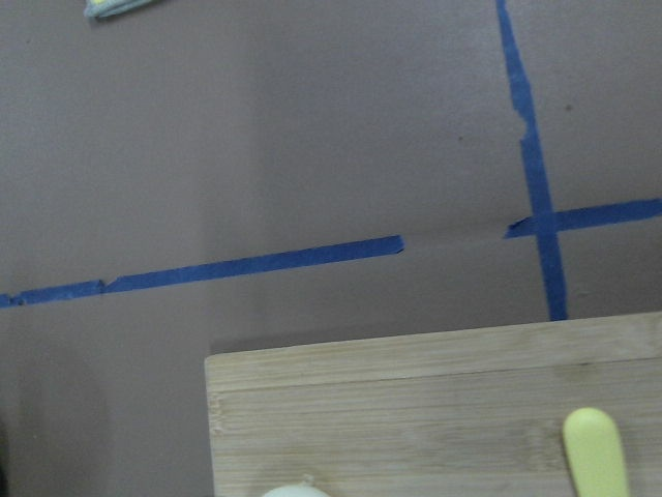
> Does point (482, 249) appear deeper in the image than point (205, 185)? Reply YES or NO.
NO.
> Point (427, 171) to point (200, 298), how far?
15.4 cm.
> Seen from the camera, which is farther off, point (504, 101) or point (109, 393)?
Point (109, 393).
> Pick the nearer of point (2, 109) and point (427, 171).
Point (427, 171).
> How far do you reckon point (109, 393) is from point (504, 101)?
29.2 cm.
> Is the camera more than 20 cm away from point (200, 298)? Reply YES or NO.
YES.
